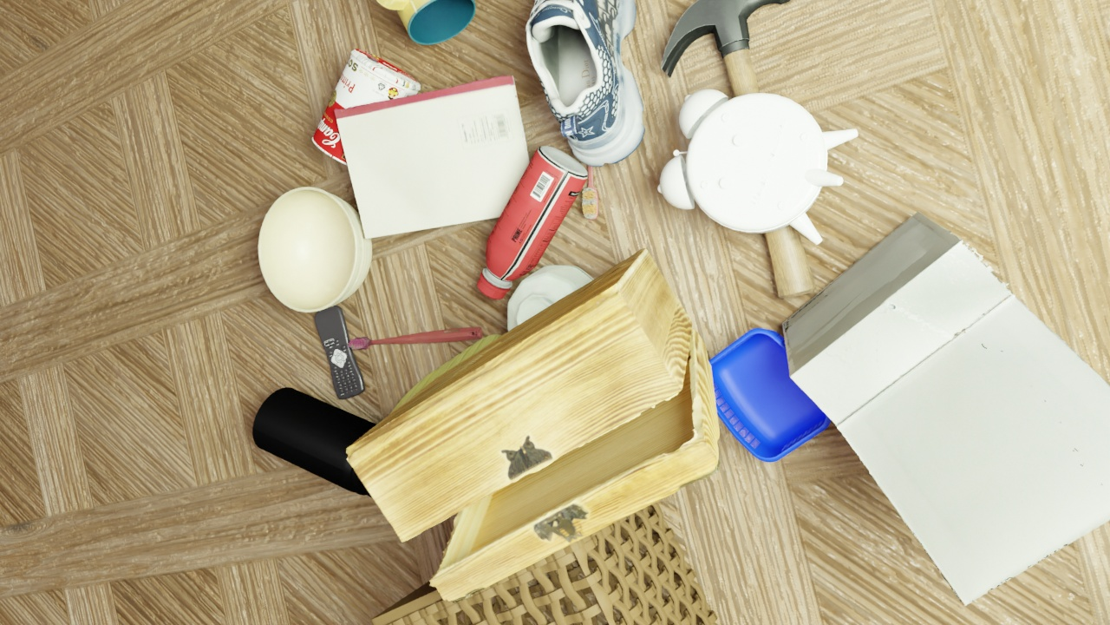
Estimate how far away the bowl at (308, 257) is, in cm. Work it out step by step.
Edge pixels: (312, 187), (312, 313)
True span across the line of sight ≈ 15.6 cm
Span in the image = 313 - 187 = 126 px
Focal length ≈ 800 px
Depth = focal length * true span / span in the image = 800 * 15.6 / 126 = 99.0 cm
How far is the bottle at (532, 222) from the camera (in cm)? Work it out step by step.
Edge pixels: (567, 154), (489, 298)
True span across the line of sight ≈ 18.0 cm
Span in the image = sqrt((567 - 489)^2 + (298 - 154)^2) = 164 px
Depth = focal length * true span / span in the image = 800 * 18.0 / 164 = 87.8 cm
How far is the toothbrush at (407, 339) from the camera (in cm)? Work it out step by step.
Edge pixels: (348, 343), (483, 333)
True span across the line of sight ≈ 16.6 cm
Span in the image = sqrt((483 - 348)^2 + (343 - 333)^2) = 135 px
Depth = focal length * true span / span in the image = 800 * 16.6 / 135 = 98.4 cm
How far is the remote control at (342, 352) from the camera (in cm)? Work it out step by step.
Edge pixels: (326, 309), (352, 397)
True span across the line of sight ≈ 11.9 cm
Span in the image = sqrt((352 - 326)^2 + (397 - 309)^2) = 92 px
Depth = focal length * true span / span in the image = 800 * 11.9 / 92 = 103.5 cm
